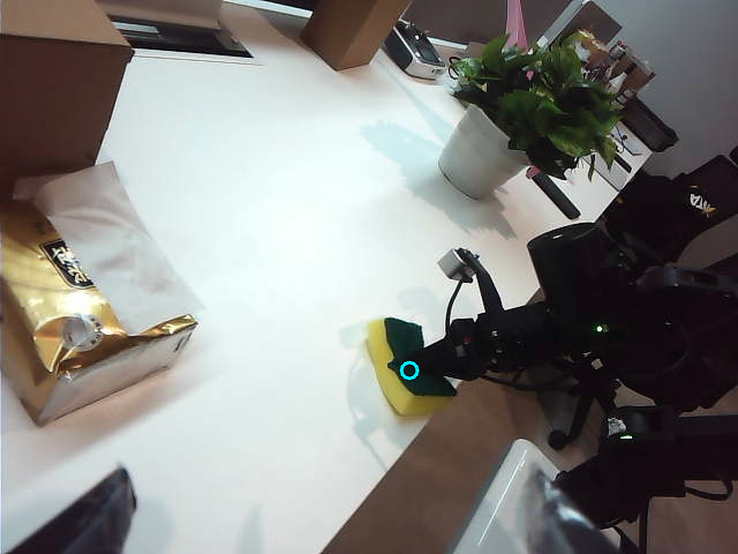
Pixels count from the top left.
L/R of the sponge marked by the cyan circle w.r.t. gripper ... right
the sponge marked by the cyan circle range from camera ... 52.5 cm
